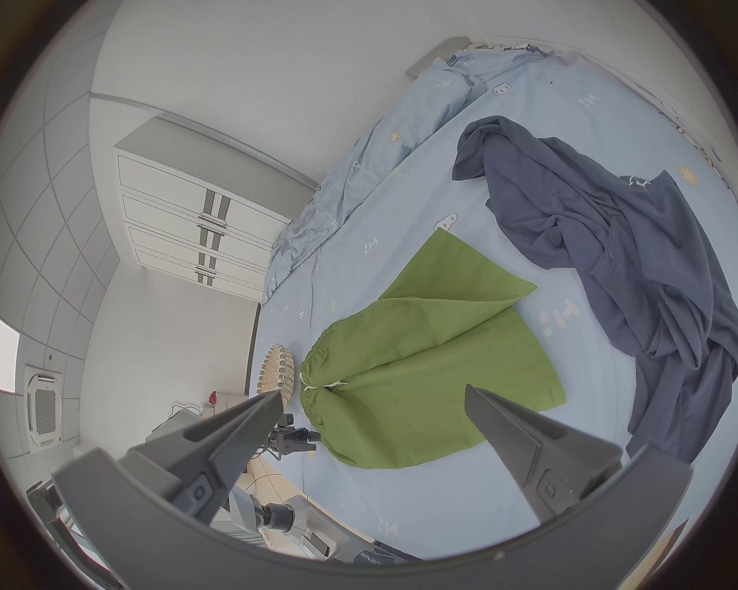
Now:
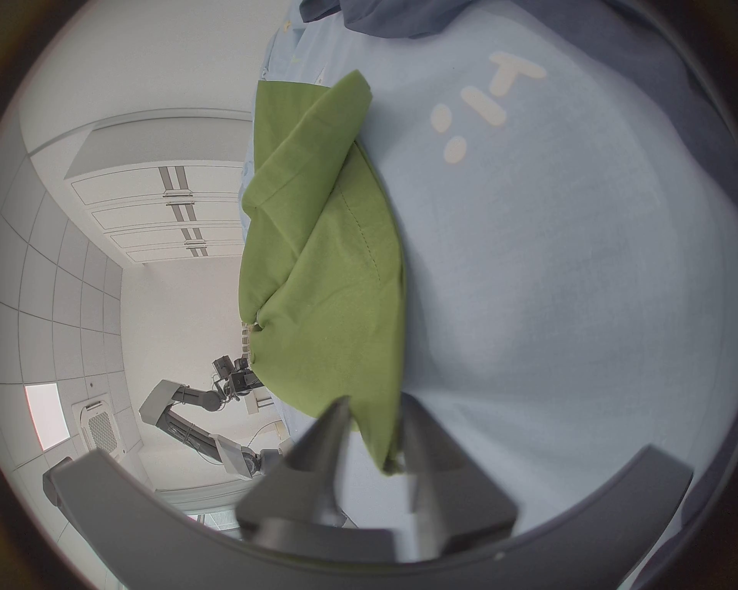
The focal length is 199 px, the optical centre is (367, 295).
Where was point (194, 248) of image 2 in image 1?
[202, 274]
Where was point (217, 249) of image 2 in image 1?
[224, 283]
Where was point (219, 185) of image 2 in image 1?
[255, 229]
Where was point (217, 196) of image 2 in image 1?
[249, 238]
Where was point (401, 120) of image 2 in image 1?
[525, 308]
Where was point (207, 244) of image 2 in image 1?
[217, 275]
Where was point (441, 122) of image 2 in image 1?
[543, 320]
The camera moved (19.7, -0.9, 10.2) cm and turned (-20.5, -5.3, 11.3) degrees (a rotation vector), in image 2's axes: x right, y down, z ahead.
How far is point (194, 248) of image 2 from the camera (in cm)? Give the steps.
Match in image 1: (202, 274)
Lens distortion: too large to triangulate
Estimated depth ~ 176.5 cm
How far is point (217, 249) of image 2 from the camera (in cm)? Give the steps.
Match in image 1: (224, 283)
Lens distortion: too large to triangulate
Estimated depth ~ 196.2 cm
